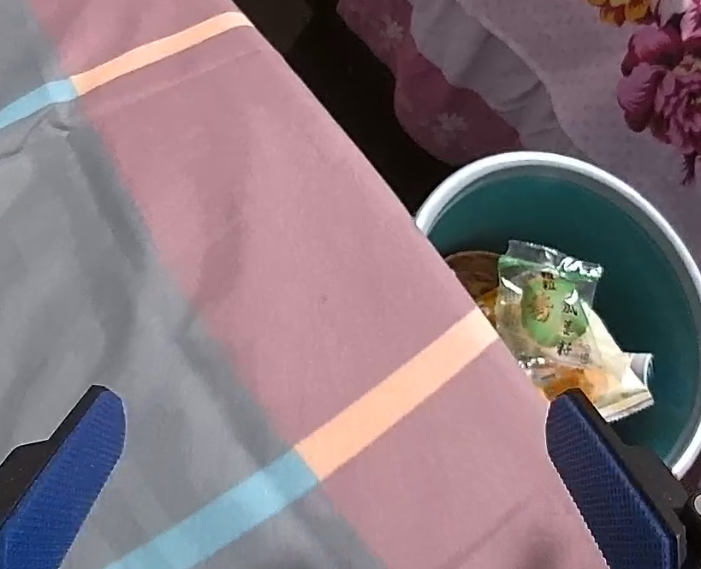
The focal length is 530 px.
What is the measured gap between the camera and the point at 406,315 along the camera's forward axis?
0.21m

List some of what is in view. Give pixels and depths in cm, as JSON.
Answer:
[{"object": "pink-and-grey striped tablecloth", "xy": [21, 293], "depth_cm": 18.1}]

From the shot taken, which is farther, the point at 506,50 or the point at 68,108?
the point at 506,50

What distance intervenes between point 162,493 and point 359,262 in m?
0.12

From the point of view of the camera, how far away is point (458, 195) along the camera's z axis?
1.027 ft

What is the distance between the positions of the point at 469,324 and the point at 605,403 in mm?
160

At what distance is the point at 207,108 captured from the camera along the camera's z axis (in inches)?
9.15

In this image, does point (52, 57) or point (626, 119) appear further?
point (626, 119)

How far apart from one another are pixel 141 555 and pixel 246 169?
0.16 meters

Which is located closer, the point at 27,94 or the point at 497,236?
the point at 27,94

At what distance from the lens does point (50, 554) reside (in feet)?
0.24

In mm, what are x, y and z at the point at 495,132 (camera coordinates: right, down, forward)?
(167, -173, 570)

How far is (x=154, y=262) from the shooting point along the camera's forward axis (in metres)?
0.20

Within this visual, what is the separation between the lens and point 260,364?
0.19 metres

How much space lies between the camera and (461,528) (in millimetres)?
177

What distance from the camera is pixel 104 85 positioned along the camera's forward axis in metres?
0.23

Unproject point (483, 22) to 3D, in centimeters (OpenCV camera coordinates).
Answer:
(13.4, -25.8, 46.5)

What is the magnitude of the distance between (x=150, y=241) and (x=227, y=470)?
9.4 centimetres
